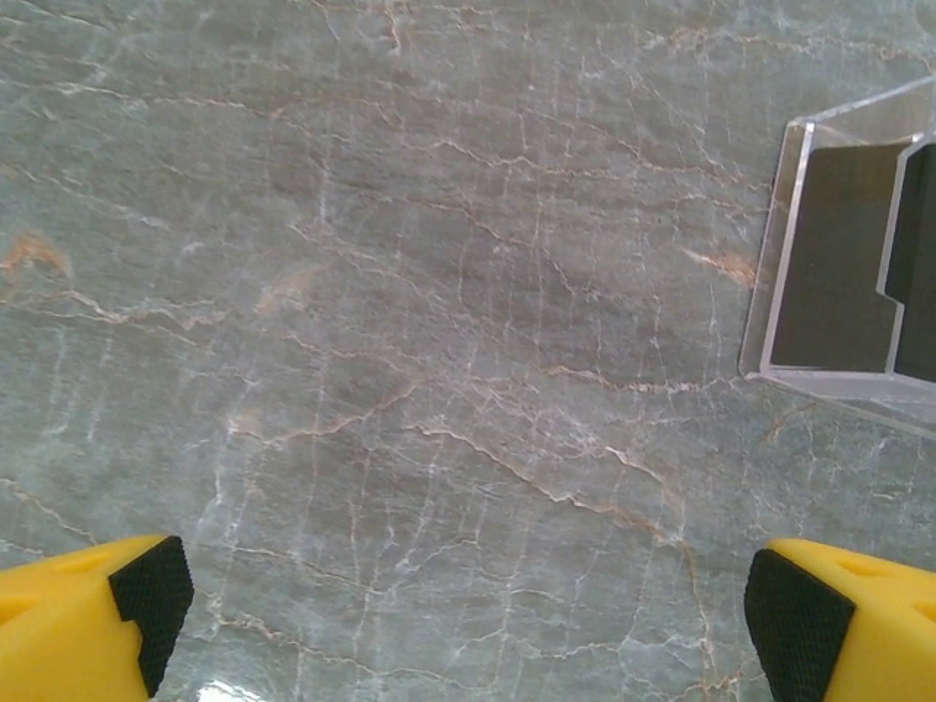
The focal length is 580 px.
Which way should I jog the tool to line it up with the dark credit card at x=827, y=249, left or right? Use a full sentence. Answer: Relative to my fingers, the dark credit card at x=827, y=249 is on my right.
What is the projected distance from the fingertips to the dark credit card at x=827, y=249 along the approach direction (millimeters)? Use a full sentence. Answer: The remaining forward travel before the fingers are even with the dark credit card at x=827, y=249 is 131 millimeters.
